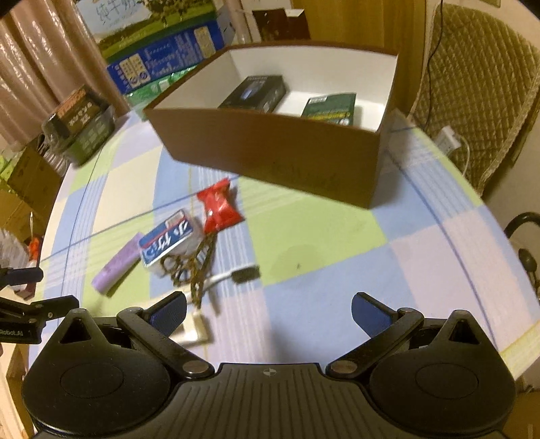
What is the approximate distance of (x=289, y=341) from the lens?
228 mm

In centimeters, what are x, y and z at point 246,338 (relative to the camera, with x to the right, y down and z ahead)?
(-2.1, 10.7, 23.8)

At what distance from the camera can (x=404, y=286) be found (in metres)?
0.227

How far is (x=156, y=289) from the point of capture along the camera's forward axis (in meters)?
0.293

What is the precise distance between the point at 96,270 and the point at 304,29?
64.8 centimetres

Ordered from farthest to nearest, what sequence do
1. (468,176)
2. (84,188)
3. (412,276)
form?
(468,176) > (84,188) > (412,276)

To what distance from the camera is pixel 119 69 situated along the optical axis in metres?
0.408

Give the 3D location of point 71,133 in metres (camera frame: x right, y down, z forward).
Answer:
(-0.481, -0.243, 0.444)

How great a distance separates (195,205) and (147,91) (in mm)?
360

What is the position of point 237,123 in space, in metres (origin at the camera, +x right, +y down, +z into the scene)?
(-0.034, -0.122, 0.262)

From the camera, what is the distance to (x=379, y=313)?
0.097m

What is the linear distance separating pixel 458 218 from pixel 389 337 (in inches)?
10.61

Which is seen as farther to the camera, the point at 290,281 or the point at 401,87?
the point at 401,87

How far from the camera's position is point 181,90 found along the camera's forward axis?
0.368m

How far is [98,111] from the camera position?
49.2cm

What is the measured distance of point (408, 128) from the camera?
0.342m

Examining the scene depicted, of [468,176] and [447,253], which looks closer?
[447,253]

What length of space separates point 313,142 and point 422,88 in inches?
30.79

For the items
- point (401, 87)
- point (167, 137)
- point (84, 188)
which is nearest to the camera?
point (167, 137)

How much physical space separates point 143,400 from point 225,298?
230 mm

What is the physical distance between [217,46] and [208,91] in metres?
0.112

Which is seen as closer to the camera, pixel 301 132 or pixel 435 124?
pixel 301 132

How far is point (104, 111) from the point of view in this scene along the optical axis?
51.0 cm
